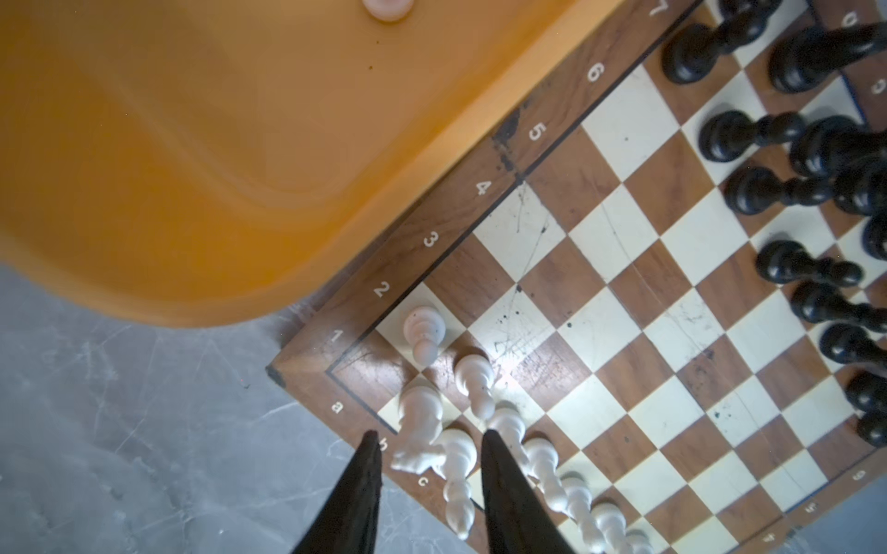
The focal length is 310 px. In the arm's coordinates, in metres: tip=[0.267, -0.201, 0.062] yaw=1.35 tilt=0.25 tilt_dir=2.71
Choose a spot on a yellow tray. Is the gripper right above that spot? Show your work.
Yellow tray: pixel (223, 137)
Going straight down, the gripper lands at: (425, 395)
Error right in the picture ~ -0.073 m
Error up in the picture ~ 0.091 m
Picture right, in the arm's axes = (cos(yaw), sin(yaw)) = (cos(1.35), sin(1.35)) = (0.219, 0.976)
Picture up, in the arm's axes = (-sin(yaw), cos(yaw)) = (-0.976, 0.219)
Move = error right * picture right + error up * picture up = -0.073 * (0.219, 0.976) + 0.091 * (-0.976, 0.219) = (-0.105, -0.051) m
Target = tip + move = (0.267, -0.201) + (-0.105, -0.051) = (0.162, -0.252) m
Distance to move = sqrt((-0.105)**2 + (-0.051)**2) = 0.117 m
Lined up (within 0.02 m)? 0.117 >= 0.02, so no
